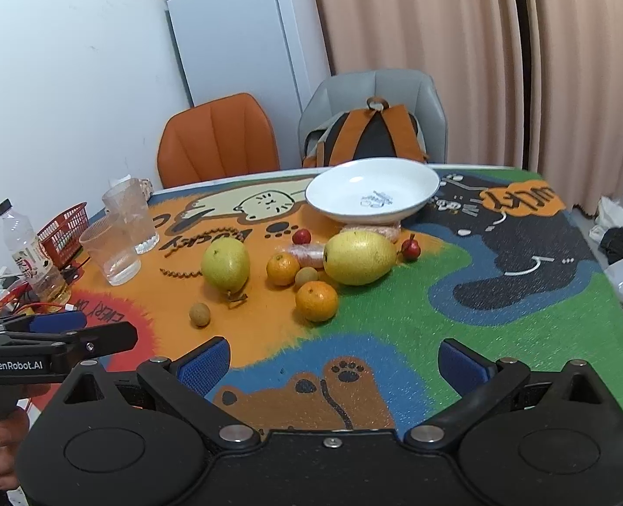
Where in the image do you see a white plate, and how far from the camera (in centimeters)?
[371,192], 53.0 centimeters

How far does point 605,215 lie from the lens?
4.152 ft

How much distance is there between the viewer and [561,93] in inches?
43.83

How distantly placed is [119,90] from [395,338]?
3.959 feet

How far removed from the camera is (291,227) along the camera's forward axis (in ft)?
1.661

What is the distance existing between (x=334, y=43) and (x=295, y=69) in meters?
0.474

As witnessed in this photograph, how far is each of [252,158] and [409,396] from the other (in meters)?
1.136

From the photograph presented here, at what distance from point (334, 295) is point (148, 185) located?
2.315ft

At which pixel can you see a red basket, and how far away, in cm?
[64, 234], 64.4 cm

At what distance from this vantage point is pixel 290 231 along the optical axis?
0.497 meters

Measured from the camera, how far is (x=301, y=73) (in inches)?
43.89

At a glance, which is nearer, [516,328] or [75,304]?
[516,328]

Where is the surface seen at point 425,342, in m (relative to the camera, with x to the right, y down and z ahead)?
(0.106, 0.083, 0.282)

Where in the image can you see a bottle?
(29,253)

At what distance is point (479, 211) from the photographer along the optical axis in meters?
0.437

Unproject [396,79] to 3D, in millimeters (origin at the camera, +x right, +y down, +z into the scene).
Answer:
(256, -543, 887)

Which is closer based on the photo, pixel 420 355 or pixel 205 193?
pixel 420 355

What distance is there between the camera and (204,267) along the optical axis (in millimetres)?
381

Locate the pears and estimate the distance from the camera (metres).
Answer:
(226, 265), 0.371 metres

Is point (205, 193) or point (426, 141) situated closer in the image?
point (205, 193)

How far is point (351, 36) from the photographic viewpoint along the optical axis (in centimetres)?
135.4
